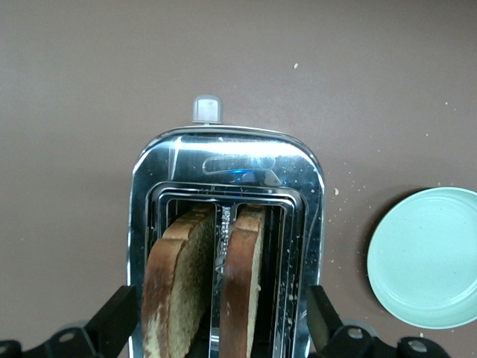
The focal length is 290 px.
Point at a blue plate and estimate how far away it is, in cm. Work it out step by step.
Location: (422, 246)
Opposite edges: (422, 191), (422, 327)
Size in the image = 327 - 191 = 136 px
Real size ≈ 19.3 cm
Depth = focal length * real size / size in the image = 290 * 19.3 / 136 = 41.2 cm
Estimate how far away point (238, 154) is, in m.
0.212
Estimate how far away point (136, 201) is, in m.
0.216
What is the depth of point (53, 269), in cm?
41.3
